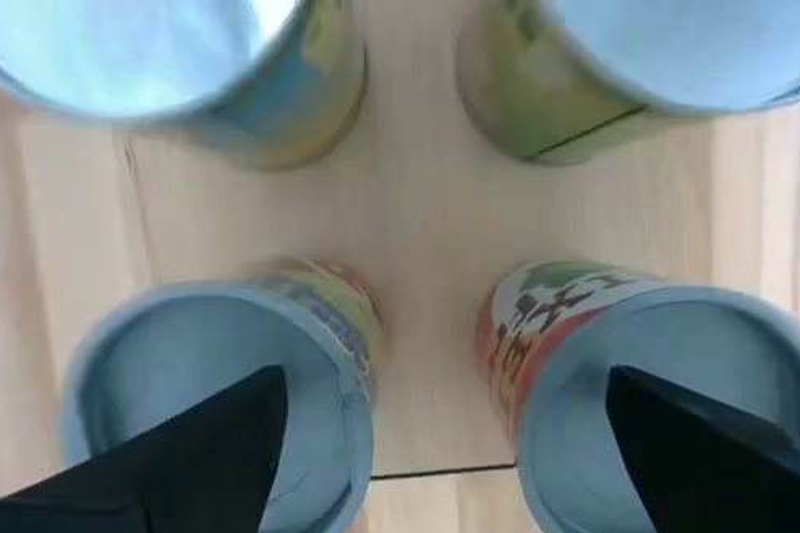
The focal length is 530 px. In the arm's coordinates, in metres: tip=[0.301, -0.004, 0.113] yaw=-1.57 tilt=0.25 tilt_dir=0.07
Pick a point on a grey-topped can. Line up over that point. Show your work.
Grey-topped can: pixel (235, 75)
Going straight down, the gripper lands at: (435, 313)
Offset right in the image ≈ -0.037 m
Offset up in the image ≈ 0.056 m
Image right, in the arm's axes = (cos(yaw), sin(yaw)) = (cos(-1.57), sin(-1.57)) = (0.001, -1.000)
Image up, in the arm's axes = (-sin(yaw), cos(yaw)) = (1.000, 0.001)
Move = offset right * image right + offset up * image up = -0.037 * (0.001, -1.000) + 0.056 * (1.000, 0.001) = (0.056, 0.037) m
New position = tip + move = (0.301, -0.004) + (0.056, 0.037) = (0.357, 0.033) m
Distance to move = sqrt(0.056^2 + 0.037^2) = 0.067 m
Lined up before moving (within 0.02 m)? 0.067 >= 0.02, so no
